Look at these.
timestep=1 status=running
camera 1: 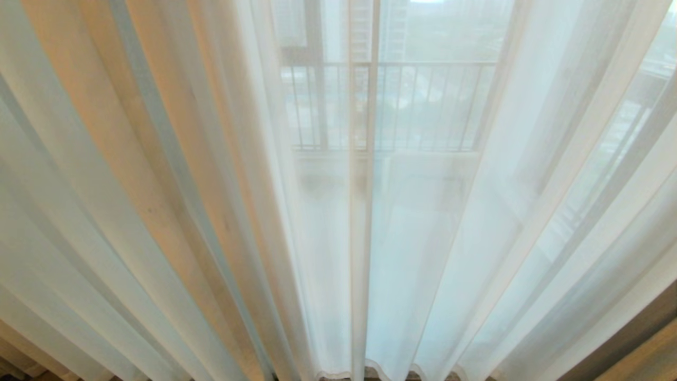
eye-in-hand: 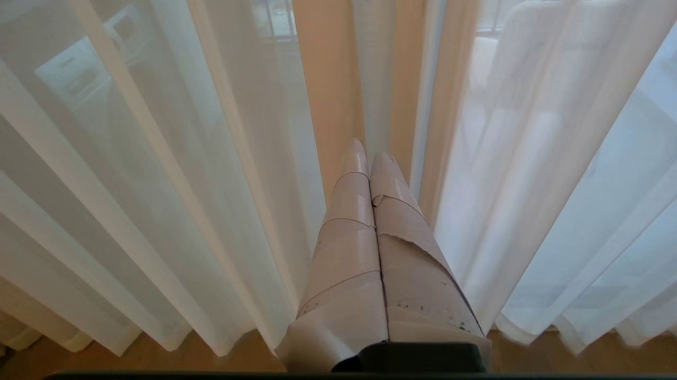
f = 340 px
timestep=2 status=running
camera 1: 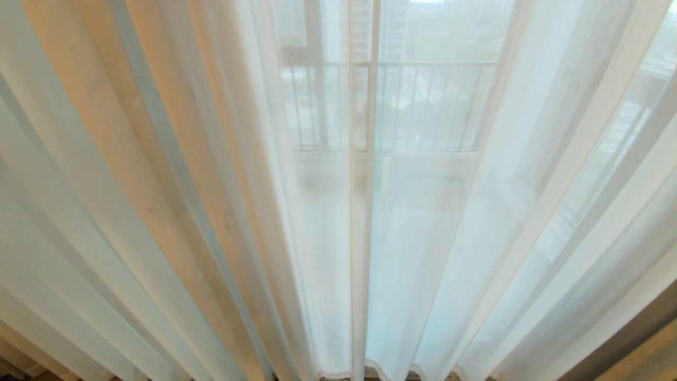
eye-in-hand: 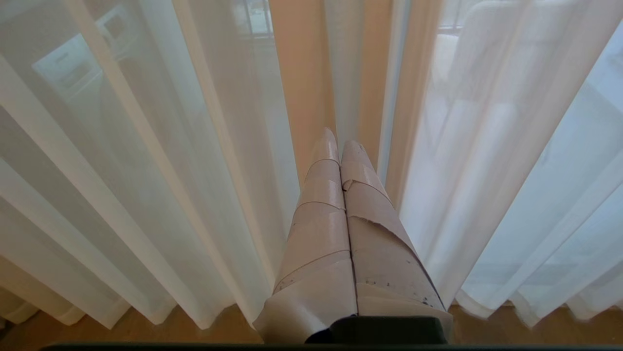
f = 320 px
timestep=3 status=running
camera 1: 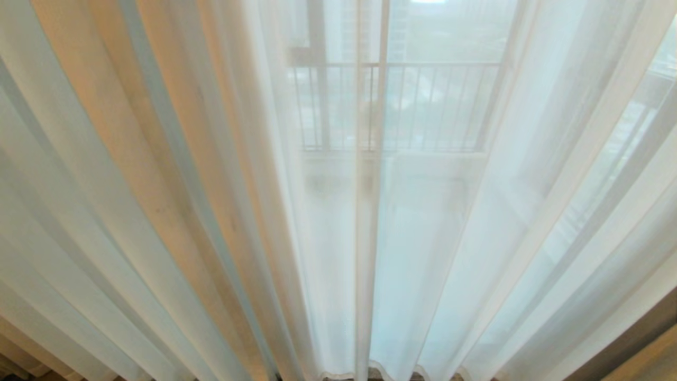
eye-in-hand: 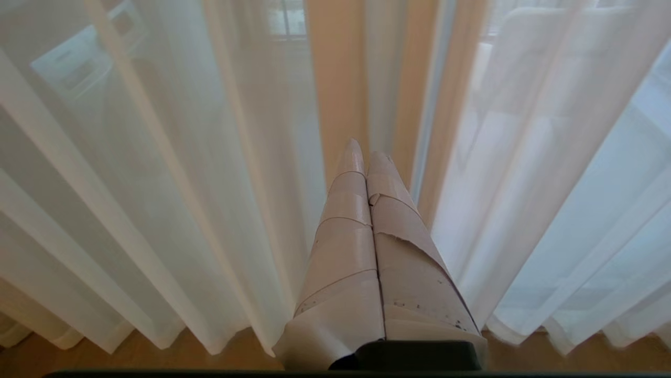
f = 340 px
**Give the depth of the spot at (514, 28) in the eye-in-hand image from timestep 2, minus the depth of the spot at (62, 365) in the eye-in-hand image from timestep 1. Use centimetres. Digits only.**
-69.8

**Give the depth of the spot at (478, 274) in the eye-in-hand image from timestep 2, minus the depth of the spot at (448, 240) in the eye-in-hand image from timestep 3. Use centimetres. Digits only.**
23.3

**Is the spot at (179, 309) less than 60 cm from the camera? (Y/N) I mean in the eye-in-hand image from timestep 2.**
N

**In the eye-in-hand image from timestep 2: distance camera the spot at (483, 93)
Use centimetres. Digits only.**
53.4

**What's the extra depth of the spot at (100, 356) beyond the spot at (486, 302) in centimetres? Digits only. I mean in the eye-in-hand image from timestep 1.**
30.0

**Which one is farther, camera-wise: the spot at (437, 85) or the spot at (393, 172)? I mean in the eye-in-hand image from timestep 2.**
spot at (393, 172)

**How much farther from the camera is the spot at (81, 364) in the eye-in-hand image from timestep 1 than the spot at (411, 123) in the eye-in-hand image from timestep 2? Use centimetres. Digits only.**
62.7

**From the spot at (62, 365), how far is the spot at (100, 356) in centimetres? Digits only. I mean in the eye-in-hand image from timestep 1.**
11.9

